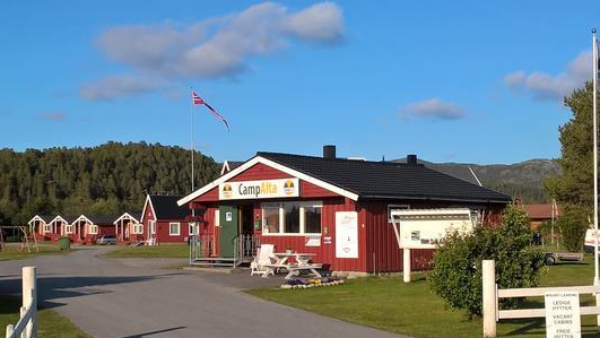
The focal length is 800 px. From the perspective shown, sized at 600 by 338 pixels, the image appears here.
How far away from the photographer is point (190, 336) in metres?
13.7

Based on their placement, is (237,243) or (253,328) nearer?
(253,328)

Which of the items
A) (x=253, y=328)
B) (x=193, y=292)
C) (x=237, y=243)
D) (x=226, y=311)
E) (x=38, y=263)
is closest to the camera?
(x=253, y=328)

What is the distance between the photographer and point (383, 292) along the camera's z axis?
2240 cm

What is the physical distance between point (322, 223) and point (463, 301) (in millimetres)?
13762

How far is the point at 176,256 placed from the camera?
49084 mm

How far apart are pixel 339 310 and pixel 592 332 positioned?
5.66 meters

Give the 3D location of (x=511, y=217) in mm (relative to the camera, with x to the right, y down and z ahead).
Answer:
(4175, 972, 16082)

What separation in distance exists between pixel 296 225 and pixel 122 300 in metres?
11.1

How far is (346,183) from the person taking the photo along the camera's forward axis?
28460mm

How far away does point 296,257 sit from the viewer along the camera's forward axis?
27815 mm

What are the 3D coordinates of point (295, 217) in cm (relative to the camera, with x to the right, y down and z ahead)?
(-18, 185, 3037)

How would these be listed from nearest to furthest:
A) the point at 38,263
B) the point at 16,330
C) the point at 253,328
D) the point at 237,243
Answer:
the point at 16,330
the point at 253,328
the point at 237,243
the point at 38,263

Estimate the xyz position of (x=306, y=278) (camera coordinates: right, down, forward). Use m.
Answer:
(0.21, 3.52, 25.61)

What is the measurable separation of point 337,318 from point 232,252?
1697 centimetres

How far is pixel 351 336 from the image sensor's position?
14.0m

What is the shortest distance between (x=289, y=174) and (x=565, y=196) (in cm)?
1523

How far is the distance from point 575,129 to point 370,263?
1511cm

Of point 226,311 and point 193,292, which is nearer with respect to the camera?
point 226,311

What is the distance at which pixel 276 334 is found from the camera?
14.1 meters

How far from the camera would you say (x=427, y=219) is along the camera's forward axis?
80.7ft

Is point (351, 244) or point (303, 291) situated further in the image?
point (351, 244)

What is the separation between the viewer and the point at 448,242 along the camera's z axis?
632 inches
